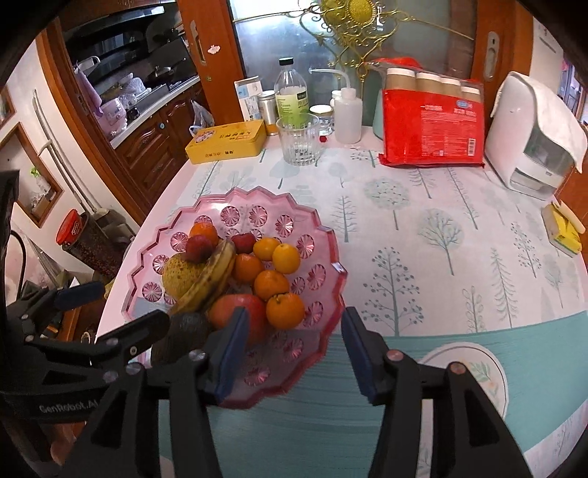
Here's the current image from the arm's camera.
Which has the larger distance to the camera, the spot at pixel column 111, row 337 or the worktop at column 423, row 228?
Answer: The worktop at column 423, row 228.
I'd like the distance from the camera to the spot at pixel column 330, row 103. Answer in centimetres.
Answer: 44.5 cm.
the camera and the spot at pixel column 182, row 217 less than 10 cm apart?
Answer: Nope.
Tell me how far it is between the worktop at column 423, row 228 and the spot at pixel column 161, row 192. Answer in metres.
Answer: 1.450 m.
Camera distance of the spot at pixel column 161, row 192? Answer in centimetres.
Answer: 123.1 cm.
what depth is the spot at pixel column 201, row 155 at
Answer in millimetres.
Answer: 471 mm.
